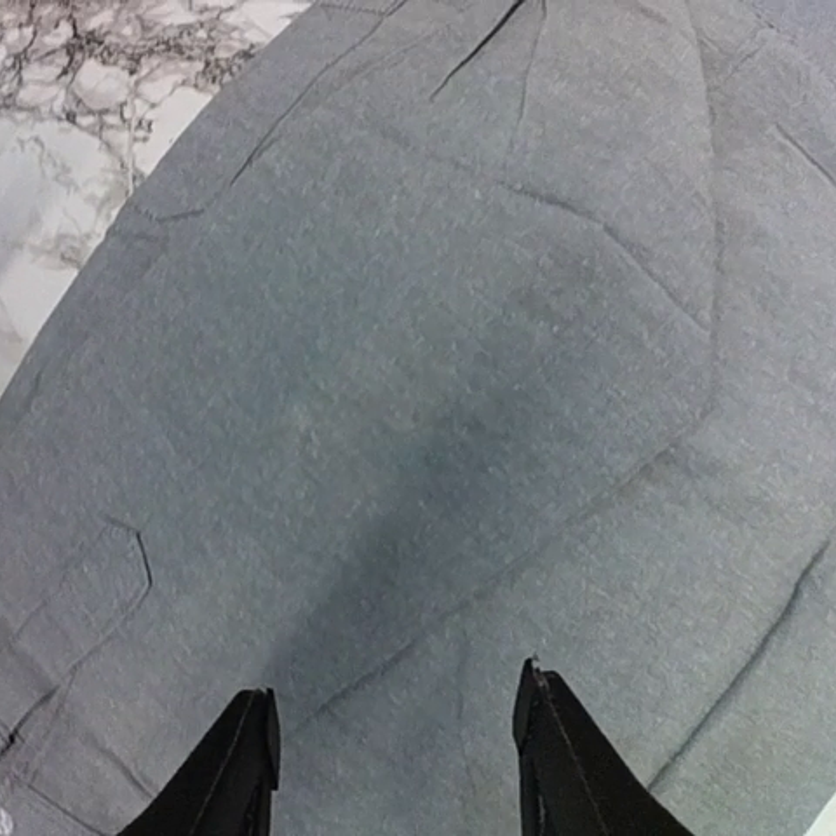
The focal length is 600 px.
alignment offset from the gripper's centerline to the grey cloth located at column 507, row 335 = right 1.6 inches; up 1.2 inches
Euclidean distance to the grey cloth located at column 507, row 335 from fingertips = 4.7 inches
